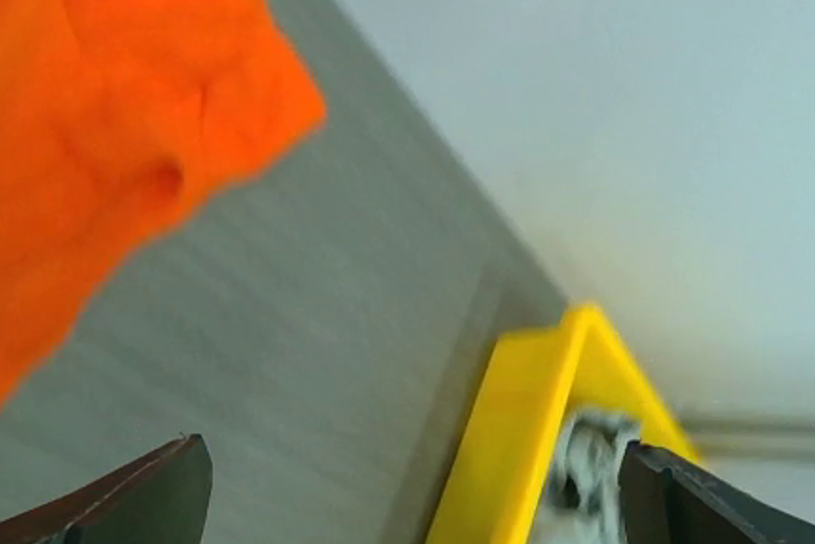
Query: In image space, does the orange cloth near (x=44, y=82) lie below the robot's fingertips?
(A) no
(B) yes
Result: A
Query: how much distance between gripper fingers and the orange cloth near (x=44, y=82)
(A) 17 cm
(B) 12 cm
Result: A
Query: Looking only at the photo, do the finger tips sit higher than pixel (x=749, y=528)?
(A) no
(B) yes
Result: B
